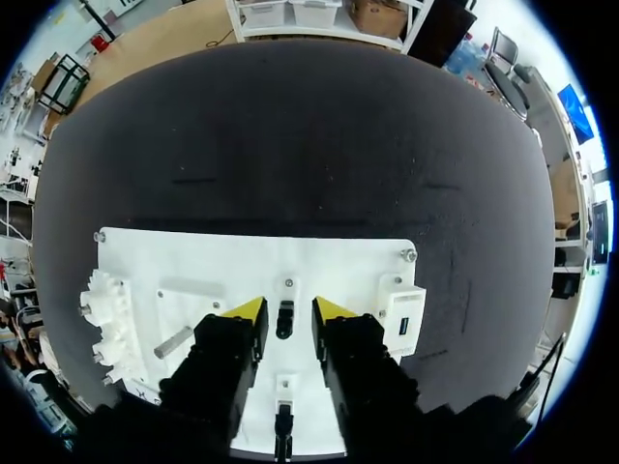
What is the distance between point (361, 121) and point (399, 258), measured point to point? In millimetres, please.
115 millimetres
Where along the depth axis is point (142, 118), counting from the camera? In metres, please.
0.152 metres
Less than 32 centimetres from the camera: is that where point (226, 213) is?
yes
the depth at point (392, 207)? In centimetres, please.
14.6 centimetres
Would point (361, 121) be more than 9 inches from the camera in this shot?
no
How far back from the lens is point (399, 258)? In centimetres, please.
13.4 centimetres
